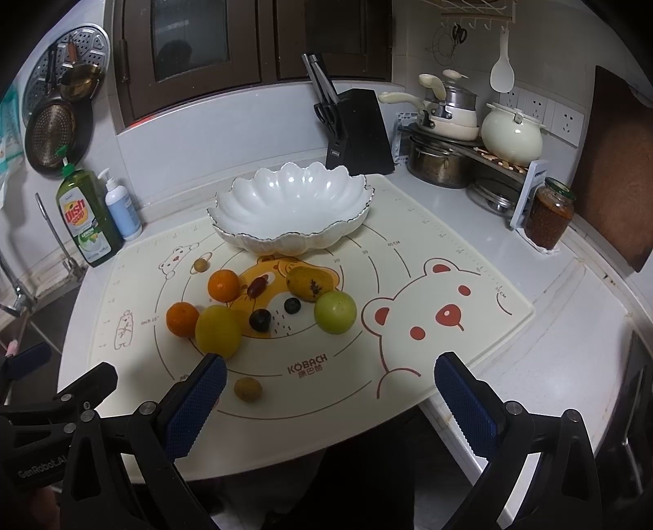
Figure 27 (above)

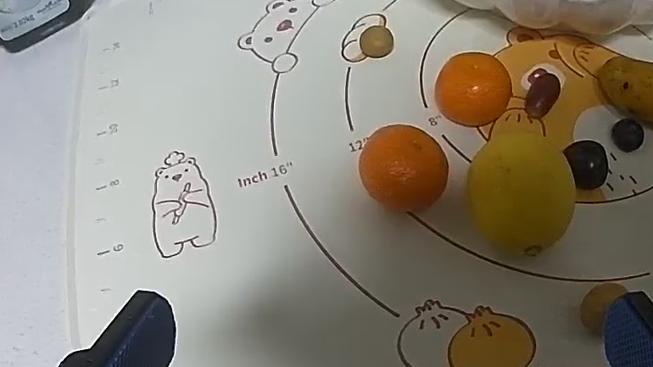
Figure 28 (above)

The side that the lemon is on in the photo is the right.
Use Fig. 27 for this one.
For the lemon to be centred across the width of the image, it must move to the right.
